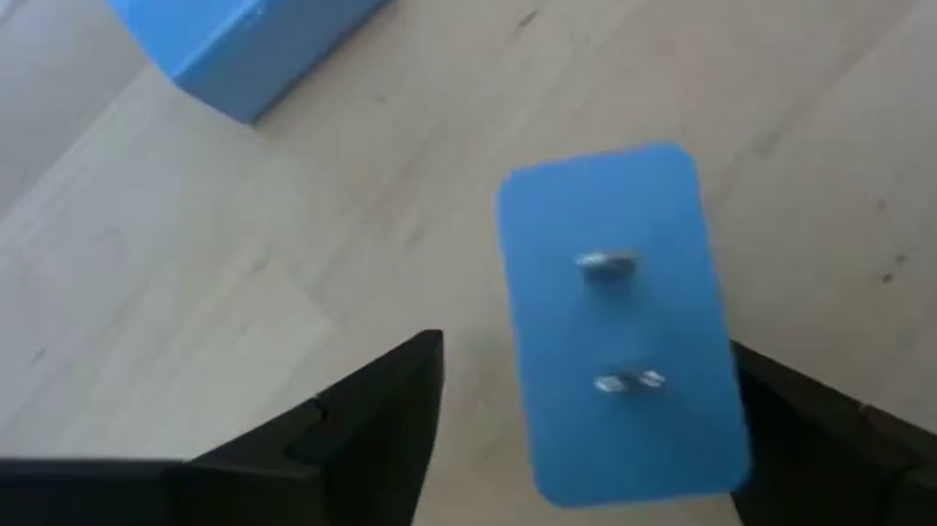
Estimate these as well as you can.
Question: How far must the fingertips go to be at the blue block at pixel [236, 14]? In mm, please. No need to be exact. Just the number.
Answer: 101

Question: How far do the fingertips need to slide left or right to match up with the blue flat rectangle at pixel [623, 330]? In mm, please. No need to be exact. Just the number. Positive means right.
Answer: 4

Question: Estimate how far from the lens the blue flat rectangle at pixel [623, 330] is. In mm, please. No need to be exact. Just the number.
Answer: 72

